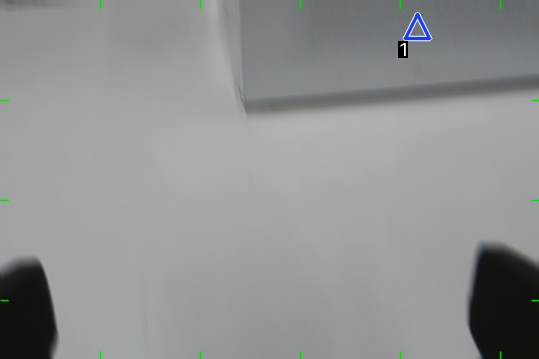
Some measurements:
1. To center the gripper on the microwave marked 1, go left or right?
right
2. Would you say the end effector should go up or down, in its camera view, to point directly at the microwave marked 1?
up
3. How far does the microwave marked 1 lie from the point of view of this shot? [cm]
49.1
